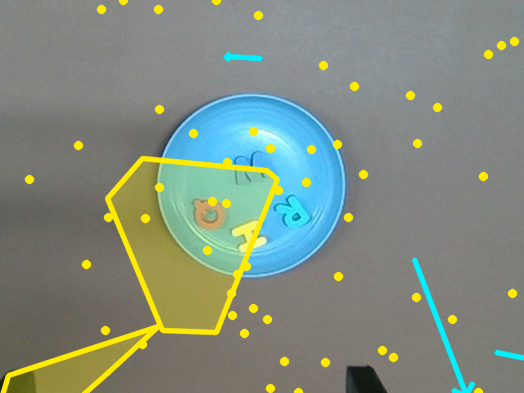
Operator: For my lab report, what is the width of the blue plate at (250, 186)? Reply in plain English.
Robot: I'd say 0.198 m.
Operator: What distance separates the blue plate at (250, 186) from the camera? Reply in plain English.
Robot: Roughly 0.569 m from the viewpoint.
